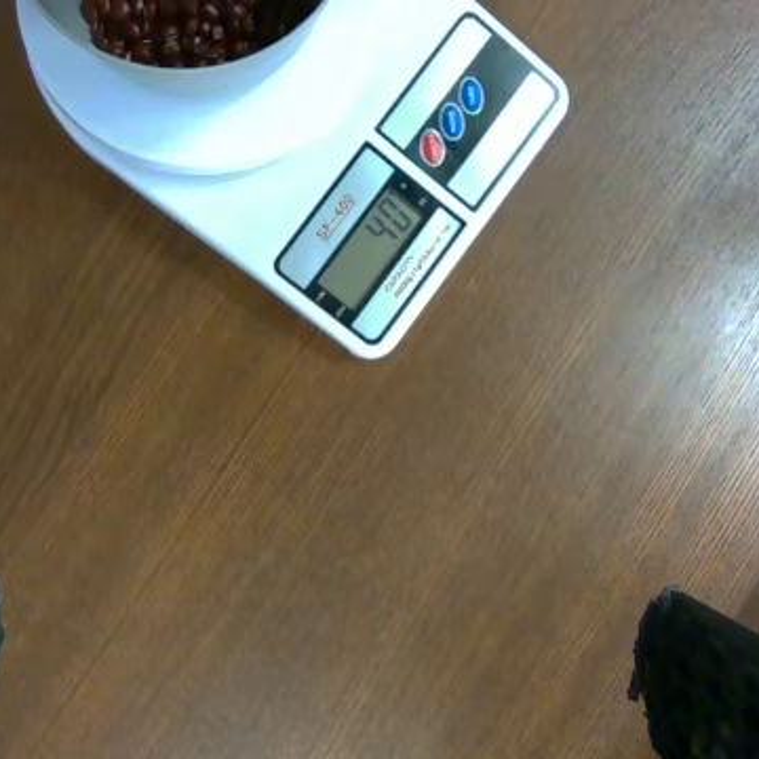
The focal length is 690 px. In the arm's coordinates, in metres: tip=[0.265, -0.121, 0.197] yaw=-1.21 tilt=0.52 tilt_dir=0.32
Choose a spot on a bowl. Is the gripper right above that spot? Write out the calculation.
Bowl: pixel (182, 47)
Going straight down, the gripper lands at: (316, 486)
Gap right in the image ~ -0.053 m
Gap up in the image ~ 0.170 m
Image right, in the arm's axes = (cos(yaw), sin(yaw)) = (cos(-1.21), sin(-1.21)) = (0.353, -0.936)
Image up, in the arm's axes = (-sin(yaw), cos(yaw)) = (0.936, 0.353)
Move = gap right * image right + gap up * image up = -0.053 * (0.353, -0.936) + 0.170 * (0.936, 0.353) = (0.140, 0.110) m
Target = tip + move = (0.265, -0.121) + (0.140, 0.110) = (0.405, -0.011) m
Length of the move = sqrt(0.140**2 + 0.110**2) = 0.178 m
Lined up (within 0.02 m)? 0.178 >= 0.02, so no
